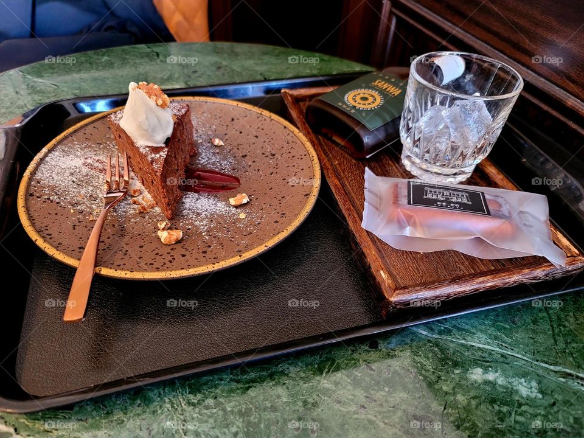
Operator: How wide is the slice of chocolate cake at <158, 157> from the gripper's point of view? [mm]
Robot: Maybe 48 mm.
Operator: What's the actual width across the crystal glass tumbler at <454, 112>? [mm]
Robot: It measures about 74 mm.
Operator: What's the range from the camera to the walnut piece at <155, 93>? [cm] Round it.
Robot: Maybe 40 cm.
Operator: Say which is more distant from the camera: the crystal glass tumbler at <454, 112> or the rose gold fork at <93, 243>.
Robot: The crystal glass tumbler.
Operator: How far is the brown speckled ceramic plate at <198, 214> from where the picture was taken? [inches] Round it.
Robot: I'd estimate 15 in.
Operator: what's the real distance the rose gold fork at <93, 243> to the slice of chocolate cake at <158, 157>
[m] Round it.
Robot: ~0.08 m
